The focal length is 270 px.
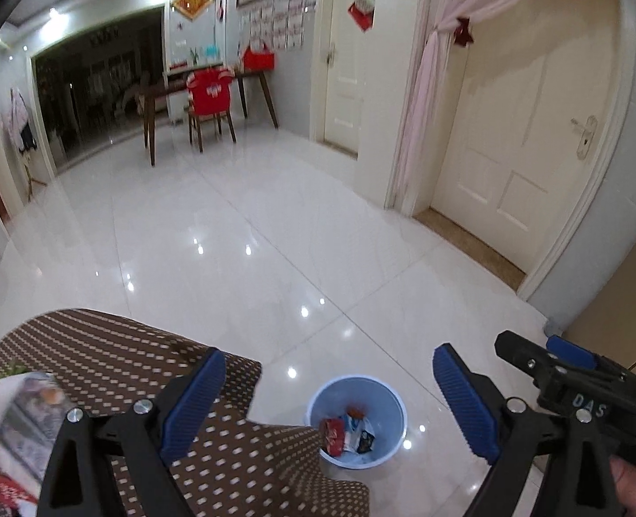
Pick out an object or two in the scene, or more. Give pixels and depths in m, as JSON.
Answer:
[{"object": "red wrapper", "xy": [333, 436], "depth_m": 0.680}, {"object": "light blue bin", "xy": [356, 421], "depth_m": 0.735}, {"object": "brown dotted cloth", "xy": [149, 354], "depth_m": 0.195}, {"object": "red-covered chair", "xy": [210, 97], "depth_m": 1.989}]

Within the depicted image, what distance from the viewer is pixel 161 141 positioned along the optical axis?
8.850 feet

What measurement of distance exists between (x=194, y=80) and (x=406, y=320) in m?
2.402

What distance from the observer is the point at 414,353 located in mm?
940

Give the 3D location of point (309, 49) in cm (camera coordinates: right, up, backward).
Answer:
(-9.5, 185.2, -190.6)

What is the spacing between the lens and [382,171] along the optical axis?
152.9 cm

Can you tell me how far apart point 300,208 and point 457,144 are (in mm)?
1009

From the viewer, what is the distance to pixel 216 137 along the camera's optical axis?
2633 millimetres

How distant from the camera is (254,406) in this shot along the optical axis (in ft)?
2.549

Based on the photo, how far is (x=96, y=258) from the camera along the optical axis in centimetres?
124.5

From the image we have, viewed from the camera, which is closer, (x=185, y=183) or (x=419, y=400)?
(x=419, y=400)

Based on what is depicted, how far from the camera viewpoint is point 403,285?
119.4cm

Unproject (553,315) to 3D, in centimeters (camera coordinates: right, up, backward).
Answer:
(123.6, -28.1, -101.5)

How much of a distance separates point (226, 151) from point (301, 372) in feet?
7.031

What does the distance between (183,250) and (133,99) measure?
4.604 m

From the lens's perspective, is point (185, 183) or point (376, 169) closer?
point (376, 169)

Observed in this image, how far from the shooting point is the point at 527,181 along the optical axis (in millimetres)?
1085

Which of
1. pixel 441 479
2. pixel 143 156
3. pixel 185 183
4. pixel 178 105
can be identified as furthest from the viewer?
pixel 178 105
